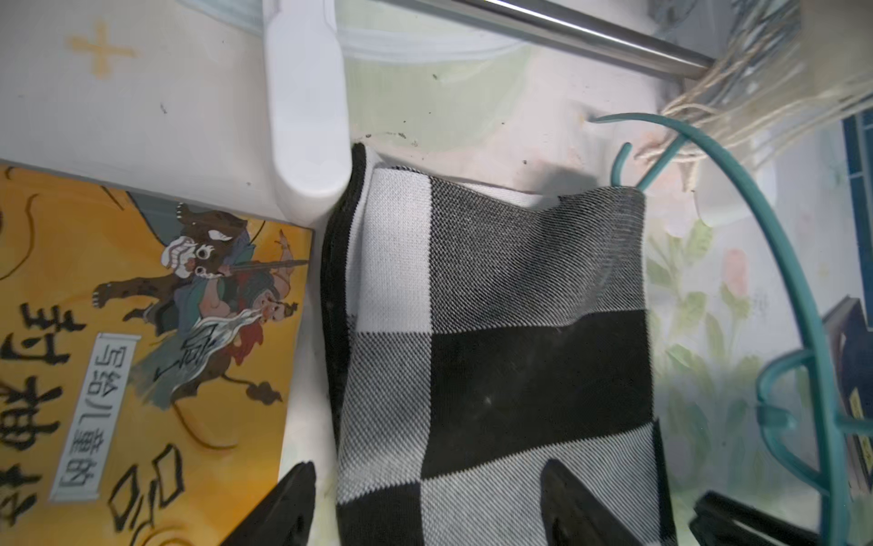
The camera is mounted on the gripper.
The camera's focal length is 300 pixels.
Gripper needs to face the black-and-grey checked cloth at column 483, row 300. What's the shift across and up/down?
right: 3.3 centimeters; up: 0.5 centimeters
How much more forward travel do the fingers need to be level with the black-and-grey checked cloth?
9.2 centimeters
